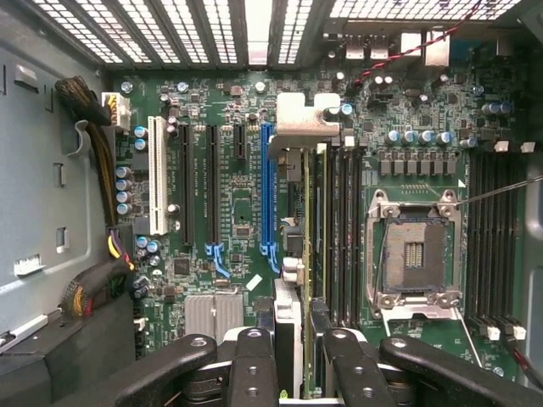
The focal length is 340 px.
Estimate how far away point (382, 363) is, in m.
0.099
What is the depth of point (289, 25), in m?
0.184
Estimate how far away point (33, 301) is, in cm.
17.1
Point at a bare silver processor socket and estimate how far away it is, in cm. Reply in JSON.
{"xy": [417, 254], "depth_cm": 26.3}
